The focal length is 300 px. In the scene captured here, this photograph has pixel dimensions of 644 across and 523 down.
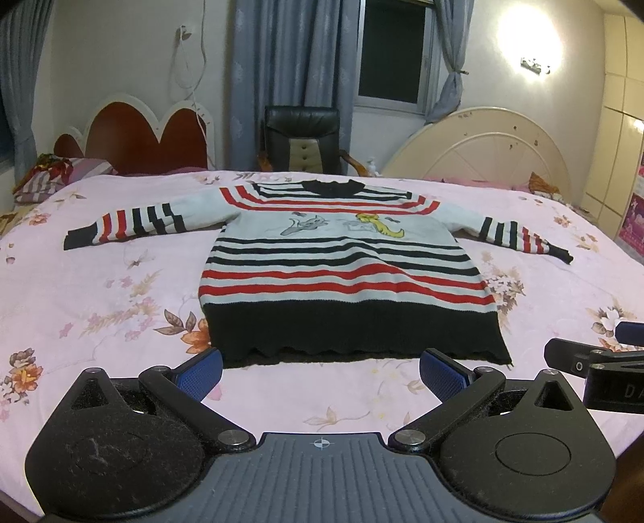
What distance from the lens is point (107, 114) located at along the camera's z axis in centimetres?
143.6

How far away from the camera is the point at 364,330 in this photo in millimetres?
343

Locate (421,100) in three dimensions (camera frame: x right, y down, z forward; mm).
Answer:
(698, -1266, 1797)

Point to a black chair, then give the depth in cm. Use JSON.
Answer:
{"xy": [302, 139], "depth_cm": 157.6}

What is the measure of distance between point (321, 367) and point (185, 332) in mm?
159

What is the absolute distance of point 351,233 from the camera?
1.767 feet

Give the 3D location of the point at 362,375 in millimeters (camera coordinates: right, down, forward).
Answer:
(40, 97, 296)

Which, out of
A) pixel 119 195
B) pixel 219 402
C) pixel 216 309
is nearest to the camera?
pixel 219 402

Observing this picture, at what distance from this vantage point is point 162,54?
1337 mm

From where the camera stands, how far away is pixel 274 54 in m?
1.39

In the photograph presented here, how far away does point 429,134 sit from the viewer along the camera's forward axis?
182.7 cm

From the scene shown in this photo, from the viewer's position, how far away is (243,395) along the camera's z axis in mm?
266

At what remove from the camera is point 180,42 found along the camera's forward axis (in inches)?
51.87

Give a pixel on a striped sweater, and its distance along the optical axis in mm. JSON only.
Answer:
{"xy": [342, 274], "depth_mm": 435}

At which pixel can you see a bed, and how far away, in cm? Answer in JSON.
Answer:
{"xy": [81, 290], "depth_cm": 35.0}

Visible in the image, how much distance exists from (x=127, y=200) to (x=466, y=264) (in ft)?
2.45

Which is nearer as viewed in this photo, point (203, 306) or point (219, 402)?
point (219, 402)

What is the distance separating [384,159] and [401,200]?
1457mm

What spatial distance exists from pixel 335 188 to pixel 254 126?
123.8 cm

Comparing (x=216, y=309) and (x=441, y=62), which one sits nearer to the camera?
(x=216, y=309)

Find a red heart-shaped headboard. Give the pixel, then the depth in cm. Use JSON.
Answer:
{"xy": [137, 141], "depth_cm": 158.4}
